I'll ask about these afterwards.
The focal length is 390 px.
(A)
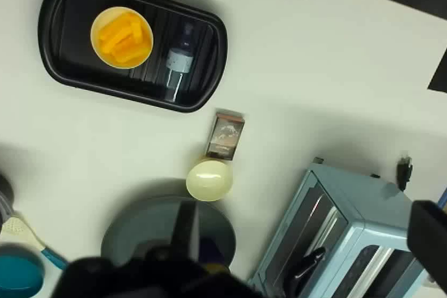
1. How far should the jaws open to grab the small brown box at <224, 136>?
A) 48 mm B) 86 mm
A)
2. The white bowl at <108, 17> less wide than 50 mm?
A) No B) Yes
A)
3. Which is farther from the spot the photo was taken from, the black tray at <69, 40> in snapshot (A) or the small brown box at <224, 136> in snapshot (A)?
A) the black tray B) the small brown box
B)
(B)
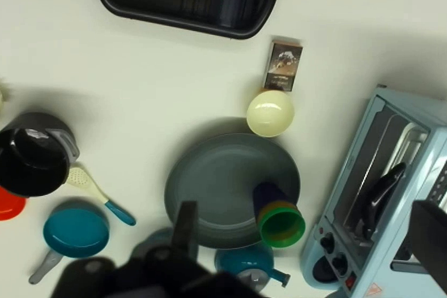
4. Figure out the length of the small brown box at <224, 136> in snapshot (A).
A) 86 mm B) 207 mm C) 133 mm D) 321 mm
A)
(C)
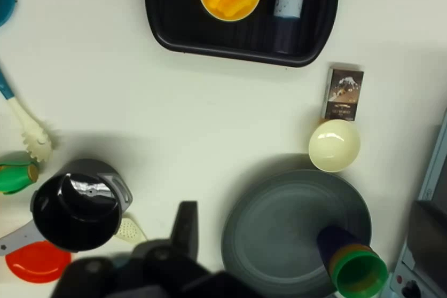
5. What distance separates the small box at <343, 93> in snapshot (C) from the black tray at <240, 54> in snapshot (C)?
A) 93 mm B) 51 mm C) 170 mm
C)
